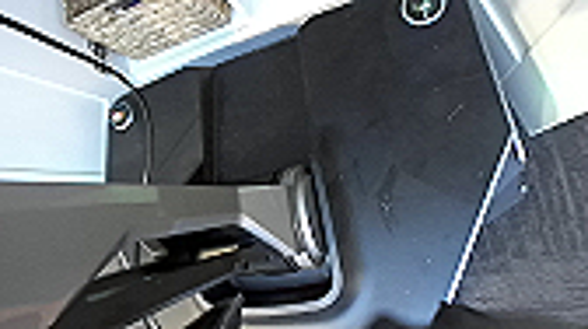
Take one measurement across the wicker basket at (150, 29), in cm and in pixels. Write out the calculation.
Physical size ~ 29.1 cm
Edge pixels: (75, 29), (211, 29)
Size in pixels = 211 - 75 = 136 px
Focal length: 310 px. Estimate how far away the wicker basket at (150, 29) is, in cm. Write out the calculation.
Depth = focal length * physical size / size in pixels = 310 * 29.1 / 136 = 66.3 cm
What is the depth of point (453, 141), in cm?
36.4
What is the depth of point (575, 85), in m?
0.36
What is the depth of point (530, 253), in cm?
55.4
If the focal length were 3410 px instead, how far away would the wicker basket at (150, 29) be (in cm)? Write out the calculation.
Depth = focal length * physical size / size in pixels = 3410 * 29.1 / 136 = 729.6 cm
